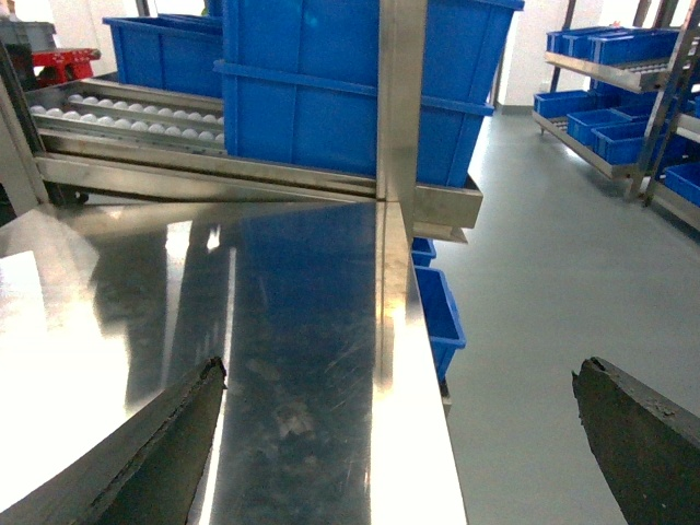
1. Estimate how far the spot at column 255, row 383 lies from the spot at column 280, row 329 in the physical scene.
Roughly 7.7cm in a straight line.
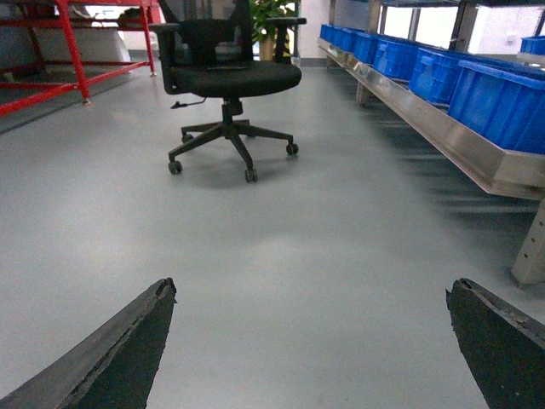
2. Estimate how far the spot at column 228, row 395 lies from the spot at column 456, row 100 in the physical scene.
Roughly 103.0cm in a straight line.
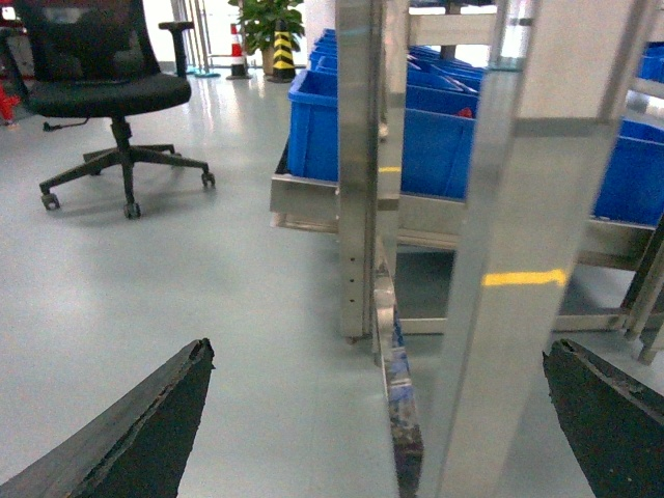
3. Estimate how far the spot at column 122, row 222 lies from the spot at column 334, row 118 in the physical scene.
Roughly 104.6cm in a straight line.
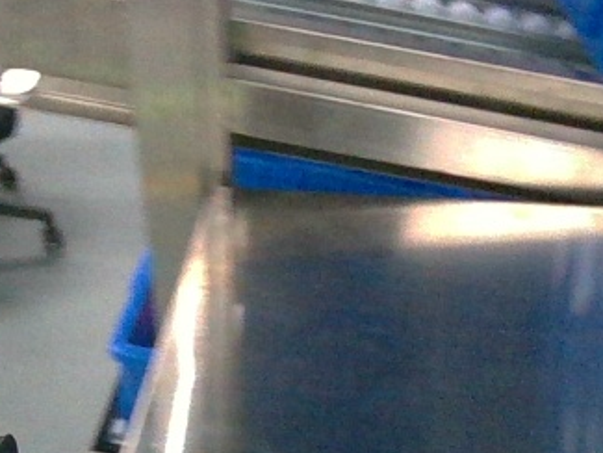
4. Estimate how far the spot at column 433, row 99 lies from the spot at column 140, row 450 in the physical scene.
Roughly 34.6cm in a straight line.
